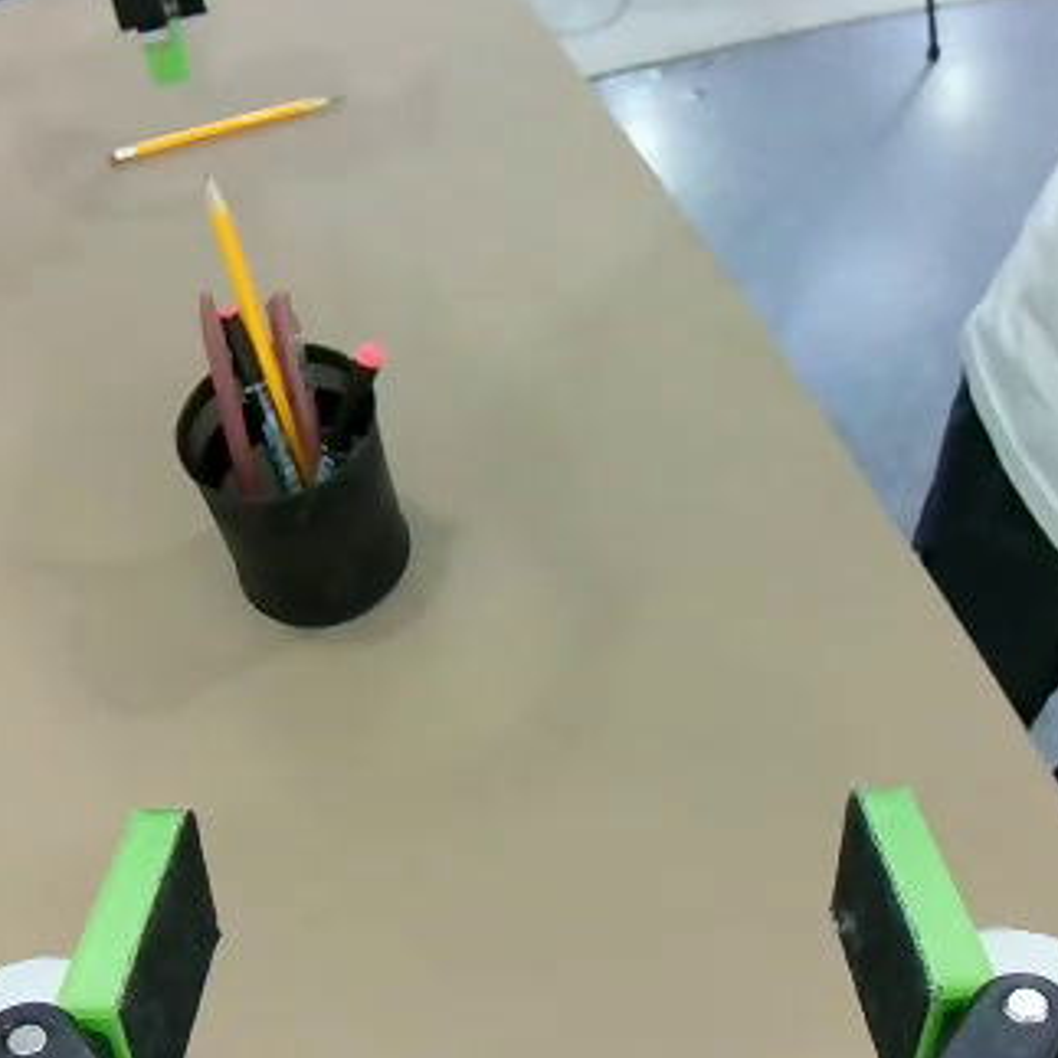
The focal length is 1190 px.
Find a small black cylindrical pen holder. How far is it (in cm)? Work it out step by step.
Location: (319, 551)
Edge pixels: (213, 519), (384, 464)
Span in pixels = √((384 - 213)² + (519 - 464)²) = 180 px
Actual span ≈ 7.3 cm
Distance = focal length × actual span / span in pixels = 1190 × 7.3 / 180 = 48.3 cm
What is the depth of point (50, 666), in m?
0.523
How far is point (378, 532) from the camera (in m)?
0.503
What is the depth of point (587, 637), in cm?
51.4
